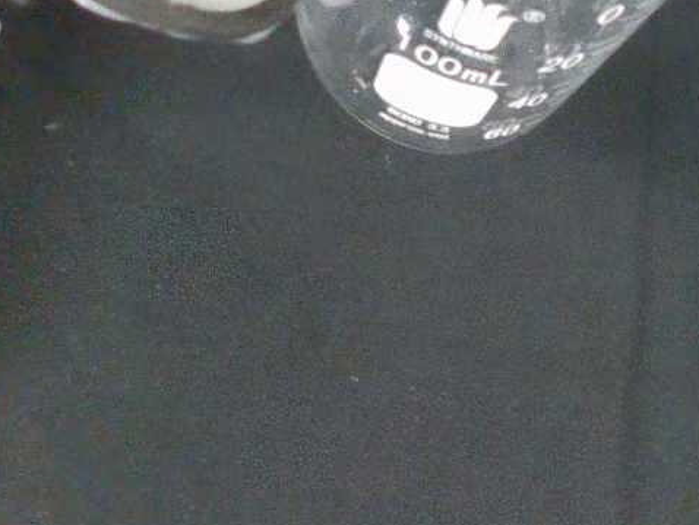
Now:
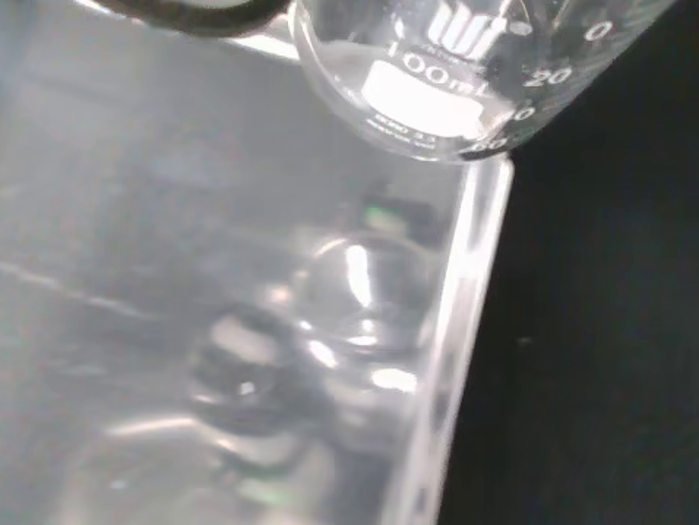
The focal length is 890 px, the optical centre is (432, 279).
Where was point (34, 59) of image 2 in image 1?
out of view
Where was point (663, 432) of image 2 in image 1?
[200, 203]
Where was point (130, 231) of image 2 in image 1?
out of view
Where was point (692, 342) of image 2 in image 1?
[238, 119]
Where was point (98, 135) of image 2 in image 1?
out of view
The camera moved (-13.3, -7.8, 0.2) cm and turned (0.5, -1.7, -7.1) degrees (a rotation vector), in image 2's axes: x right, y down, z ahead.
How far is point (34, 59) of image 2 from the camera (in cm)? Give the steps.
In image 1: out of view, so can't triangulate
Depth by eye ≈ 28.8 cm
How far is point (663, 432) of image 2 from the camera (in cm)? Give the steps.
In image 1: (200, 203)
Lens distortion: small
Without the rotation = (200, 203) rotated by (-0.5, 1.7, 7.1) degrees = (239, 185)
Disparity in x = 239 − 663 = -424 px
Pixels from centre = 239 − 432 = -193 px
Depth = (focal length × move right − pixels from centre × move ahead) / disparity = (890 × (-13.3) − (-193) × 0.2) / (-424) = (-11837 − (-38.6)) / (-424) = -11798.4 / (-424) = 27.8 cm
